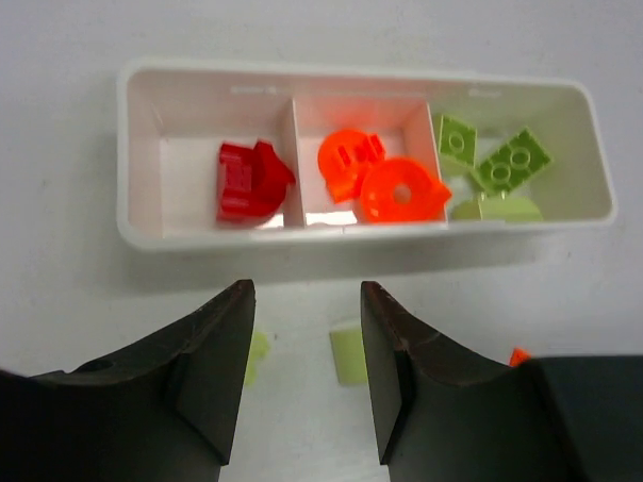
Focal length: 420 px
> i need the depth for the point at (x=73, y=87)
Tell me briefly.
Looks like 25.8cm.
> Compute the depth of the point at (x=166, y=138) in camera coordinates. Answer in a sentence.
The camera is 25.9cm from the point at (x=166, y=138).
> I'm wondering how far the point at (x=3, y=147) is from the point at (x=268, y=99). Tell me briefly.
Estimated: 15.6cm.
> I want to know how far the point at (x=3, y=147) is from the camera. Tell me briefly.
Looks like 24.3cm.
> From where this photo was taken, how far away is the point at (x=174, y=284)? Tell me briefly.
24.7cm from the camera.
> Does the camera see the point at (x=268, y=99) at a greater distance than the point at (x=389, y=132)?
no
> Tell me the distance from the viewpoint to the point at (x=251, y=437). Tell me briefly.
Roughly 23.8cm.
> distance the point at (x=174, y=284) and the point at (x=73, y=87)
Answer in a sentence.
They're about 13.8cm apart.
